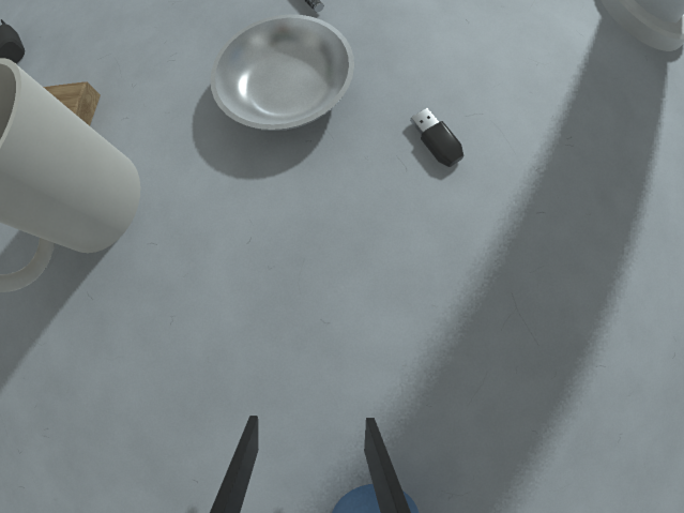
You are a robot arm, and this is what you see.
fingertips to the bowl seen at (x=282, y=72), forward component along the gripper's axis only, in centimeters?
9.5
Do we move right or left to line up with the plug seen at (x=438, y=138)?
right
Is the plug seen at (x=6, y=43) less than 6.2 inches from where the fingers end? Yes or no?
No
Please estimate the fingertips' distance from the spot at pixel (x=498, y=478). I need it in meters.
0.119
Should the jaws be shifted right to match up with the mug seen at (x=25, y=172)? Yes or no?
No
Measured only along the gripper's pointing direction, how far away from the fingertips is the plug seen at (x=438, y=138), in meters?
0.070
